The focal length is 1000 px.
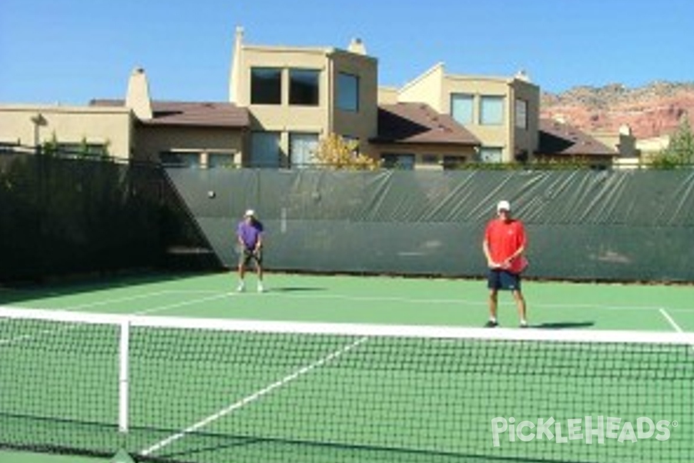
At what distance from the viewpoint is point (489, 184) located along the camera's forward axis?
19.9 m

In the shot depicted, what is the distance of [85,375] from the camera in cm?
841

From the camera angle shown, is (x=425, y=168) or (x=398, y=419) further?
(x=425, y=168)

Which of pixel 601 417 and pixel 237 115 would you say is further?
pixel 237 115

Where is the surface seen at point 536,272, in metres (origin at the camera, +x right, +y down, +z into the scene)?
(3.73, 0.81, 19.60)

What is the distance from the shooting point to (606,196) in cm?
1938

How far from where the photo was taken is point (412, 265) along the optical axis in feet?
66.6

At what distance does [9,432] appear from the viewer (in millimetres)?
6521

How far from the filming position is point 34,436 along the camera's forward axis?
638cm

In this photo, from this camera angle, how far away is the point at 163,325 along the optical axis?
238 inches

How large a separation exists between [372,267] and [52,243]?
644 centimetres

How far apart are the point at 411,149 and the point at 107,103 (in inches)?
614

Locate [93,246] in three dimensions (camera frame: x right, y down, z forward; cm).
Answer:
(-487, 28, 1910)

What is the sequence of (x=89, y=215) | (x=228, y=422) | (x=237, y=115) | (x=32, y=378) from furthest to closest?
(x=237, y=115) → (x=89, y=215) → (x=32, y=378) → (x=228, y=422)

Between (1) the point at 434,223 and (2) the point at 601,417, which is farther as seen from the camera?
(1) the point at 434,223

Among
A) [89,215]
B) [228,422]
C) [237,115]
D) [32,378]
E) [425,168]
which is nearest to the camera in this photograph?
[228,422]

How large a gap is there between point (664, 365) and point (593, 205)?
35.1 feet

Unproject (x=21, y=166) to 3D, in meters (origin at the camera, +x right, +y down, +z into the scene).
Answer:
(-5.56, -1.10, 17.01)

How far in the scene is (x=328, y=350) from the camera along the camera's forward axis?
9727 millimetres

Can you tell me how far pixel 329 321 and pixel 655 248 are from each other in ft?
28.9

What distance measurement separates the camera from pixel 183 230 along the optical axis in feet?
71.1

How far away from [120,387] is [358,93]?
30.3 meters

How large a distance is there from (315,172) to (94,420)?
1439cm
